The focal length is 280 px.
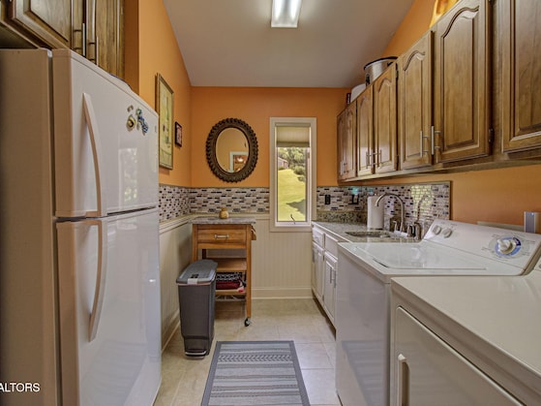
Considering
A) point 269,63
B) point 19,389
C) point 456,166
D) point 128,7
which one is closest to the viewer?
point 19,389

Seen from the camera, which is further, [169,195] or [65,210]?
[169,195]

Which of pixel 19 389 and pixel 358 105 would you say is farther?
pixel 358 105

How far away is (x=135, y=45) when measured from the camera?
179 cm

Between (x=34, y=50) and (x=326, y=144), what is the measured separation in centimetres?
296

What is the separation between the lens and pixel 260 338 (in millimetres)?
2401

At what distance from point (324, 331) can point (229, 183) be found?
6.24 feet

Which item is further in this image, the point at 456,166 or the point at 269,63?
the point at 269,63

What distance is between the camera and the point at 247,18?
2.50 meters

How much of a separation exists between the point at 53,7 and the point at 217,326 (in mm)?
2511

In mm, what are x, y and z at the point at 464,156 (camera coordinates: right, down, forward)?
(873, -210, 1267)

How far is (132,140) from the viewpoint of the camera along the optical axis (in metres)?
1.20

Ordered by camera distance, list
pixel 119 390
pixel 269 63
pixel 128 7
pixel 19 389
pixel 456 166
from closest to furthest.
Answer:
pixel 19 389
pixel 119 390
pixel 456 166
pixel 128 7
pixel 269 63

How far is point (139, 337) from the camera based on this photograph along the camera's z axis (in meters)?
1.30

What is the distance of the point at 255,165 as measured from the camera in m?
3.33

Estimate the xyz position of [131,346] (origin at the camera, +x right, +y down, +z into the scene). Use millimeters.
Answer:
(-617, 633, 1205)

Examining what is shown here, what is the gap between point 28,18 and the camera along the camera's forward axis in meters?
0.94

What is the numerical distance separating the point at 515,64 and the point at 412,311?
36.8 inches

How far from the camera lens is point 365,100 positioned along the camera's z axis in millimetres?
2474

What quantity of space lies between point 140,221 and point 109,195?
31 cm

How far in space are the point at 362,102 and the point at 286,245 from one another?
177 cm

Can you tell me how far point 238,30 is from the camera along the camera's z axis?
2.61 meters

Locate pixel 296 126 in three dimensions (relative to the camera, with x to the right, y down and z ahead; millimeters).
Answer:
(321, -949, 3430)
